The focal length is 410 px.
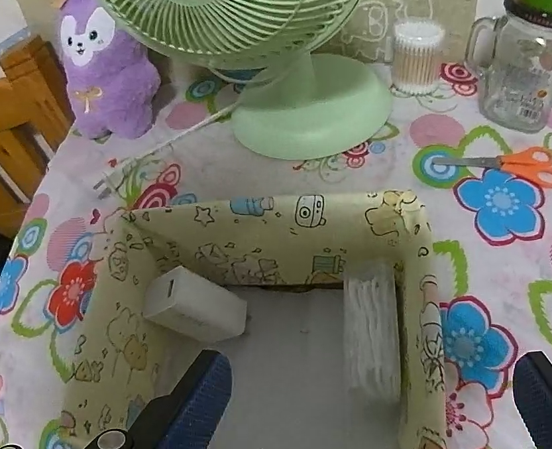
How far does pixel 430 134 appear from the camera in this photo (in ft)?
1.25

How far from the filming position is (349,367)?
0.23 metres

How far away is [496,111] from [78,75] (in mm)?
464

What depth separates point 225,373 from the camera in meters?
0.12

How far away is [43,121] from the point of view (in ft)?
1.77

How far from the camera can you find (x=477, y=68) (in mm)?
379

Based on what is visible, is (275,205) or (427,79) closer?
(275,205)

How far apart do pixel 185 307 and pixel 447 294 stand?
0.610ft

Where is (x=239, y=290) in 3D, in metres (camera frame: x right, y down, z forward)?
(-0.029, 0.050, 0.310)

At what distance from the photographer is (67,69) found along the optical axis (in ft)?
1.41

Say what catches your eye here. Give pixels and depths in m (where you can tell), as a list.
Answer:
- white charger block (195, 304): 0.246 m
- cotton-swab tub (417, 55): 0.383 m
- yellow-green fabric box (424, 297): 0.184 m
- purple plush (106, 65): 0.411 m
- glass jar mug (527, 65)

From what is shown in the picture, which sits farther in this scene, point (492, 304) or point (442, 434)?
point (492, 304)

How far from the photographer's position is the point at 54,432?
0.28 m

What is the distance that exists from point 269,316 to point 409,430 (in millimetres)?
137

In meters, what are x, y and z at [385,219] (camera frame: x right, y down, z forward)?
(0.062, -0.003, 0.228)

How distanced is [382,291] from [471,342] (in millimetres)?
84

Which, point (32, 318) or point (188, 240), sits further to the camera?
point (32, 318)

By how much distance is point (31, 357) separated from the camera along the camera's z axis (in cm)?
32.8
